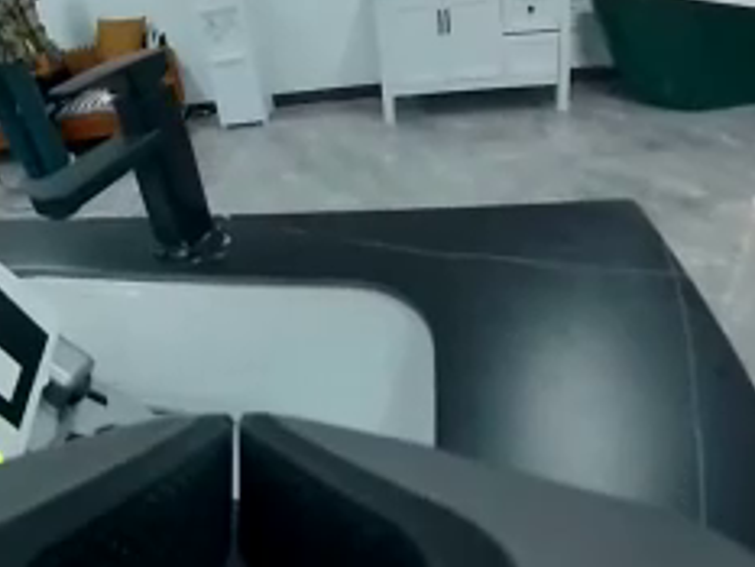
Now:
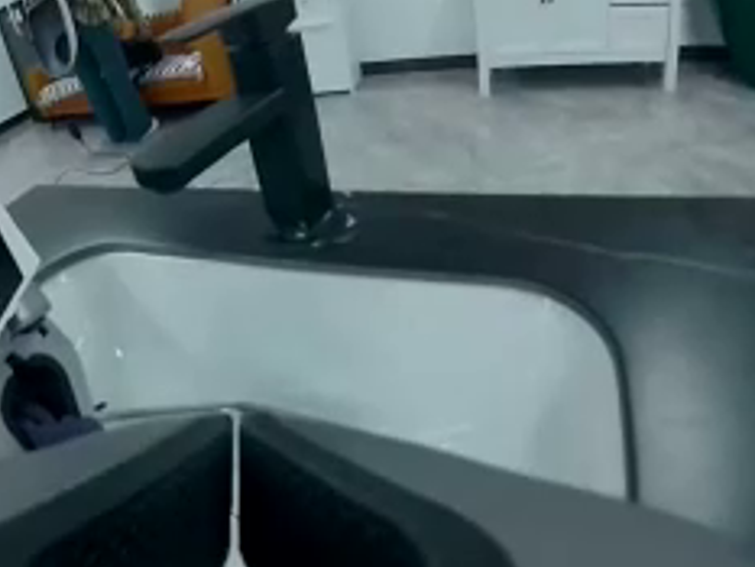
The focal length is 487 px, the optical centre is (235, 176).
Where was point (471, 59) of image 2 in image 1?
[376, 89]
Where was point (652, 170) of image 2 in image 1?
[546, 184]
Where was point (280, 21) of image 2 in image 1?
[155, 73]
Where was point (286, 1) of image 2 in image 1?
[161, 56]
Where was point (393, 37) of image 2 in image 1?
[302, 69]
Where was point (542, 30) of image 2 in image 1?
[441, 60]
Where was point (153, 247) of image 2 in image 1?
[62, 271]
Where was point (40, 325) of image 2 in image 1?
moved
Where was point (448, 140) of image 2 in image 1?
[356, 166]
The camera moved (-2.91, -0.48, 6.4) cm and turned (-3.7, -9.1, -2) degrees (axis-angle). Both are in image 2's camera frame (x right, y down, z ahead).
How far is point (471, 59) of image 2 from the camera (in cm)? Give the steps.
Match in image 1: (376, 89)
Lens distortion: too large to triangulate
Estimated depth ≈ 271.4 cm
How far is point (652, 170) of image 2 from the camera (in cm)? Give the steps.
Match in image 1: (546, 184)
Lens distortion: too large to triangulate
Estimated depth ≈ 146.9 cm
